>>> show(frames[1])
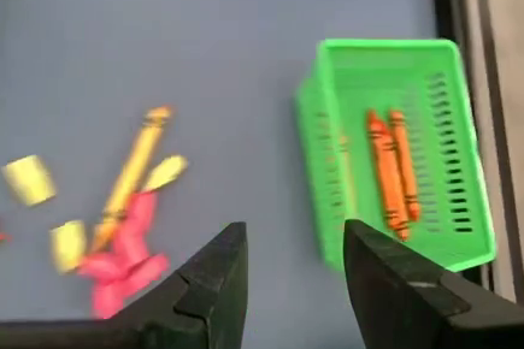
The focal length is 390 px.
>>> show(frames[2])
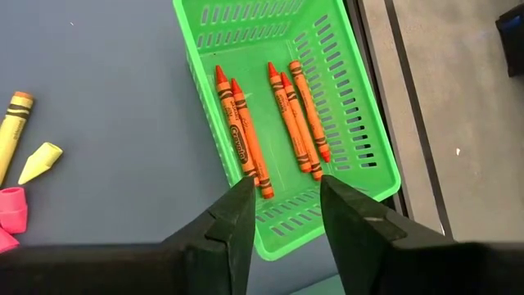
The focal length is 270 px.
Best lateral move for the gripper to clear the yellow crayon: right.
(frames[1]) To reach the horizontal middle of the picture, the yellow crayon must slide right.
